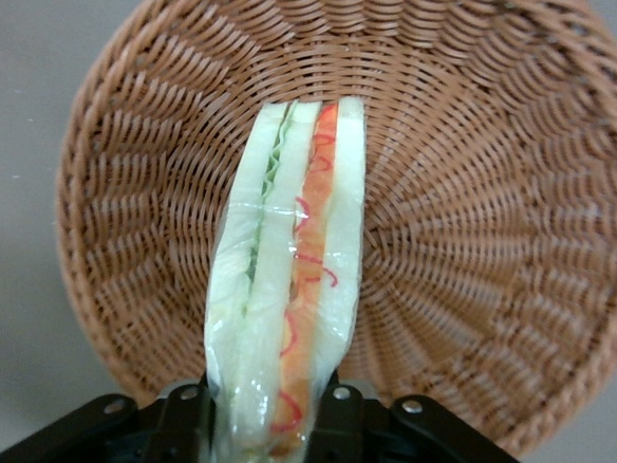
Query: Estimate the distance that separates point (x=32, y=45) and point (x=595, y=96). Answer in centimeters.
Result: Straight-line distance, point (x=32, y=45) to point (x=595, y=96): 29.5 cm.
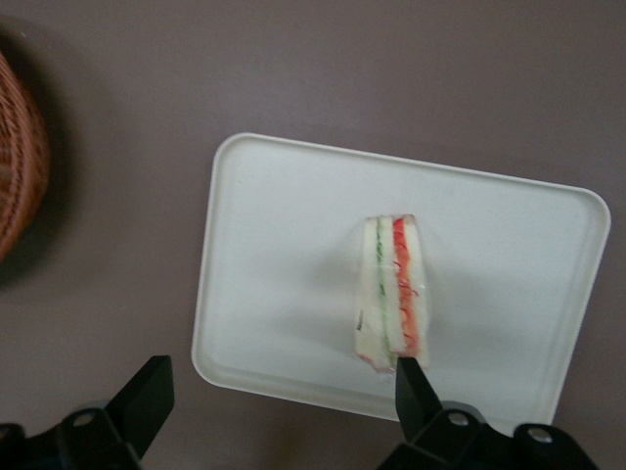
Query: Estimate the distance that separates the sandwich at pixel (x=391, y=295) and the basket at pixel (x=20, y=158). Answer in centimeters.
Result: Straight-line distance, the sandwich at pixel (x=391, y=295) to the basket at pixel (x=20, y=158): 34.5 cm.
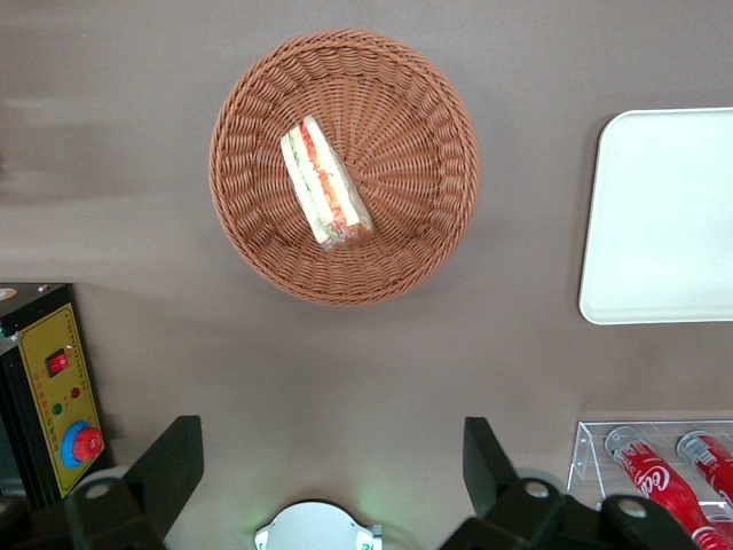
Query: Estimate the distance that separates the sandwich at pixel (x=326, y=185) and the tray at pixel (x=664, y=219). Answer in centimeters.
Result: Straight-line distance, the sandwich at pixel (x=326, y=185) to the tray at pixel (x=664, y=219): 42.3 cm.
